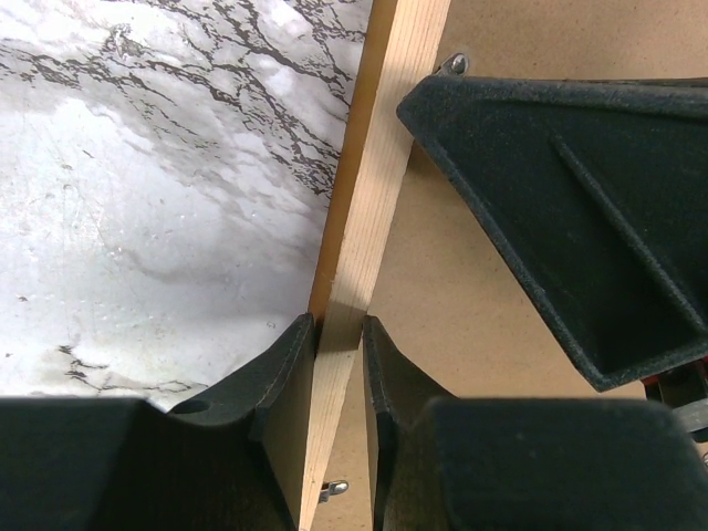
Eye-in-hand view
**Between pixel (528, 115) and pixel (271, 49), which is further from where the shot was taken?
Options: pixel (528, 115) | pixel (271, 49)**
pixel (271, 49)

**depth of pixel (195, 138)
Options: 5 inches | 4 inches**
5 inches

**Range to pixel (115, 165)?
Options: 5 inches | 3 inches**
5 inches

